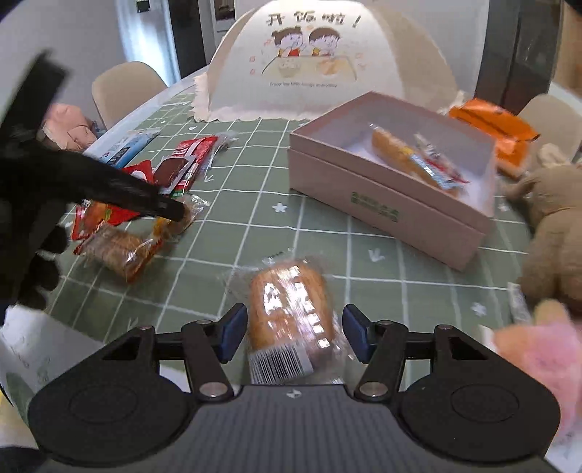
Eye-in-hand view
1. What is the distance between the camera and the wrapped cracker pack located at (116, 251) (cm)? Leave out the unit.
21.5
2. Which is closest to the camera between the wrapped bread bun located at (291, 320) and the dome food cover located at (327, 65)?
wrapped bread bun
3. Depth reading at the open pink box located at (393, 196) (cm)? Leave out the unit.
21.4
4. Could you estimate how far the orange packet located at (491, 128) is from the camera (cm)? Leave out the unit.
30.7
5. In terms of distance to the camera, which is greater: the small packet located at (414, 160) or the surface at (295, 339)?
small packet located at (414, 160)
